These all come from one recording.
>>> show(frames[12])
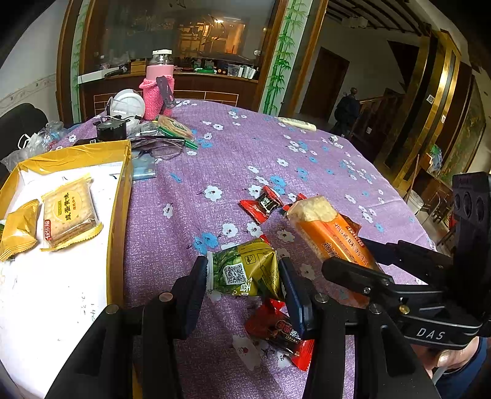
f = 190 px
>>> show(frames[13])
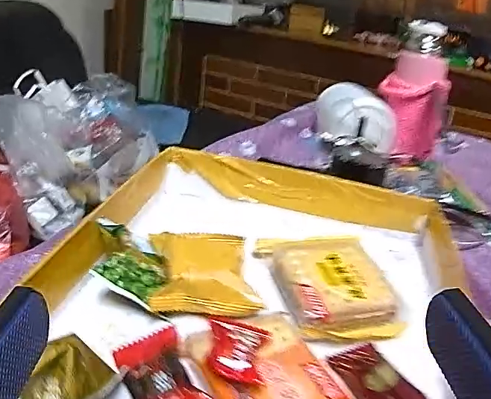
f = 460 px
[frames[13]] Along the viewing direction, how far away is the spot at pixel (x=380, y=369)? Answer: The estimated depth of the spot at pixel (x=380, y=369) from the camera is 0.227 meters.
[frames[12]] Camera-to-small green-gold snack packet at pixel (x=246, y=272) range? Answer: The distance between the camera and the small green-gold snack packet at pixel (x=246, y=272) comes out to 0.101 meters.
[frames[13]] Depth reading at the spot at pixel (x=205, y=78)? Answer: The camera is separated from the spot at pixel (x=205, y=78) by 1.457 meters.
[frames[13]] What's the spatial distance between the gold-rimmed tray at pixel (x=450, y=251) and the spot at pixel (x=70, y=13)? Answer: Taking depth into account, the gold-rimmed tray at pixel (x=450, y=251) and the spot at pixel (x=70, y=13) are 1.677 meters apart.
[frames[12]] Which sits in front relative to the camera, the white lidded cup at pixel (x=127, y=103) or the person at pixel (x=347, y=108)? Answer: The white lidded cup at pixel (x=127, y=103) and the person at pixel (x=347, y=108) differ in depth, and the closer of them is the white lidded cup.
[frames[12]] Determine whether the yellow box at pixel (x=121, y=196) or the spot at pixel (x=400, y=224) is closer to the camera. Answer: Measured from the camera, the closer of the yellow box at pixel (x=121, y=196) and the spot at pixel (x=400, y=224) is the yellow box at pixel (x=121, y=196).
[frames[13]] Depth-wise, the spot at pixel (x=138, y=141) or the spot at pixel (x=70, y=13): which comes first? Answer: Of the two, the spot at pixel (x=138, y=141) and the spot at pixel (x=70, y=13), the one nearest the camera is the spot at pixel (x=138, y=141).
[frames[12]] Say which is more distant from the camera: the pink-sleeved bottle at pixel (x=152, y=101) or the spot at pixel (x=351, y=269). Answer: Of the pink-sleeved bottle at pixel (x=152, y=101) and the spot at pixel (x=351, y=269), the camera is farther from the pink-sleeved bottle at pixel (x=152, y=101).
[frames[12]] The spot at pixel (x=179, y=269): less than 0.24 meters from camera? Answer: yes
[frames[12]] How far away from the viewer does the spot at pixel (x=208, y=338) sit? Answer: Measured from the camera, the spot at pixel (x=208, y=338) is 0.121 meters away.
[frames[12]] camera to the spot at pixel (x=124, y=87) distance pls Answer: The range from the camera to the spot at pixel (x=124, y=87) is 0.798 meters.
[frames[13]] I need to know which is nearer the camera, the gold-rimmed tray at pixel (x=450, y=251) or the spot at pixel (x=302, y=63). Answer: Of the gold-rimmed tray at pixel (x=450, y=251) and the spot at pixel (x=302, y=63), nearest the camera position is the gold-rimmed tray at pixel (x=450, y=251).
